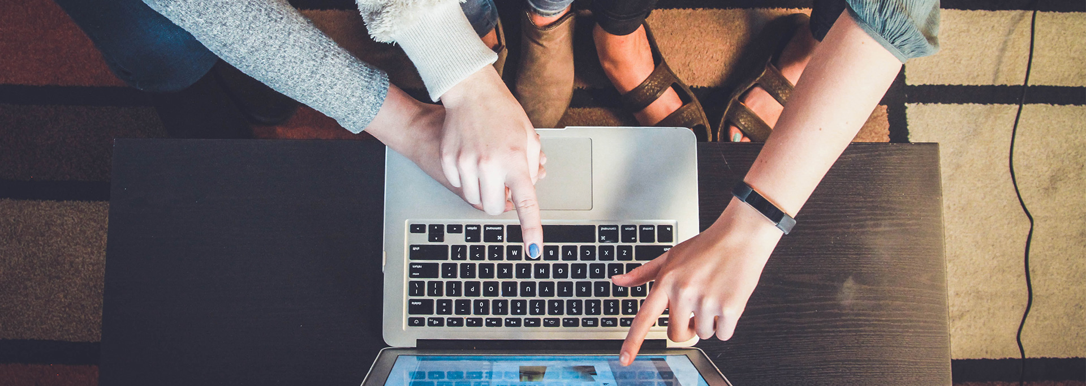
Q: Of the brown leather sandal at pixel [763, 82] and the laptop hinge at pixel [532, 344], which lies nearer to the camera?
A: laptop hinge
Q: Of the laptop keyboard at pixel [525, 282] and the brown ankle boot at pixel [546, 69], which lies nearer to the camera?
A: laptop keyboard
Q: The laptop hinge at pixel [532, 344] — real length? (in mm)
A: 236
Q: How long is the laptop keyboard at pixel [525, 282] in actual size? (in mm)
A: 249
